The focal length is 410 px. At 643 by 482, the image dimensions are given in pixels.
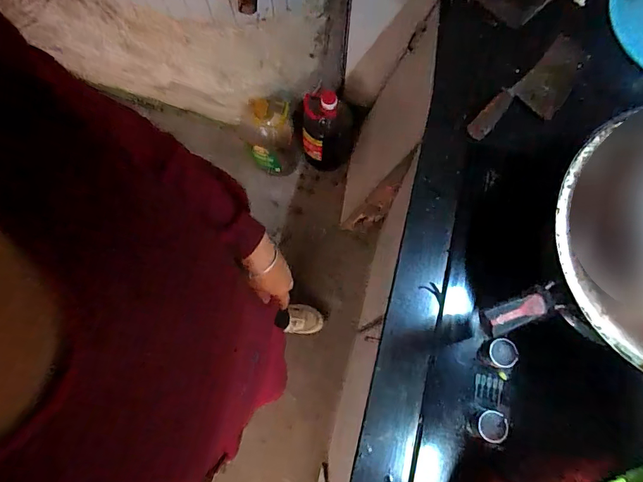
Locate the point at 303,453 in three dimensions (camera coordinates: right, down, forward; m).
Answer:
(-0.056, 0.656, 1.250)

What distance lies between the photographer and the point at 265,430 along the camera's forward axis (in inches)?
50.90

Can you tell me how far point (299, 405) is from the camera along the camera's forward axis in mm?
1333

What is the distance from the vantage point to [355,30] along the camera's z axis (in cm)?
107.4

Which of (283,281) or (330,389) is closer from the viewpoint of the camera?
(283,281)

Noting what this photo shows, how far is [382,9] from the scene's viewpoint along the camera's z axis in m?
0.977

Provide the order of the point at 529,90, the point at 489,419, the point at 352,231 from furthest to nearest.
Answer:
1. the point at 352,231
2. the point at 529,90
3. the point at 489,419

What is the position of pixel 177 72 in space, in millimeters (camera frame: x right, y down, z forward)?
(-416, -487, 1172)

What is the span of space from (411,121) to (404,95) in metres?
0.084

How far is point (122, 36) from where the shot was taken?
1.052 meters

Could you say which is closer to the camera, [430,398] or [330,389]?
[430,398]

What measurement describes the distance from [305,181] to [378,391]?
96.7 centimetres

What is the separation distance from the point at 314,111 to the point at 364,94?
0.533ft

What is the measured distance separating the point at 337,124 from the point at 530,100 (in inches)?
29.88

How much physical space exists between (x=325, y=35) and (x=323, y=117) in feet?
0.734

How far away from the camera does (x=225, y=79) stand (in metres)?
1.144

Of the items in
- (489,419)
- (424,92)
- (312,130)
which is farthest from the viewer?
(312,130)

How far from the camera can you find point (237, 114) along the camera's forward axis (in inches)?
51.17

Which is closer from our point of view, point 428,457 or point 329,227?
point 428,457

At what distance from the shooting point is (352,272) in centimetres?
142.7

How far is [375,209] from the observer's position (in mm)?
1205

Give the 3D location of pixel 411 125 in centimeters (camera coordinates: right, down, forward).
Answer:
(26.7, -34.4, 120.8)

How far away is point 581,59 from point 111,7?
39.17 inches
